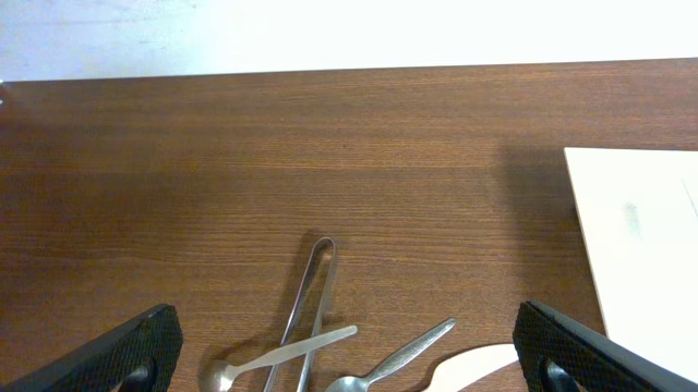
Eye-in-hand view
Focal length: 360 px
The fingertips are 22 cm off the table.
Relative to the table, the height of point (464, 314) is 0 cm.
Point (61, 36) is 6 cm above the table.
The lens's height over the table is 32 cm.
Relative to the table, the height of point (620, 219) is 4 cm.
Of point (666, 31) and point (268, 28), point (268, 28) is higher.
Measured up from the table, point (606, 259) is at 5 cm.
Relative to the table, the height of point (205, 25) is 7 cm.
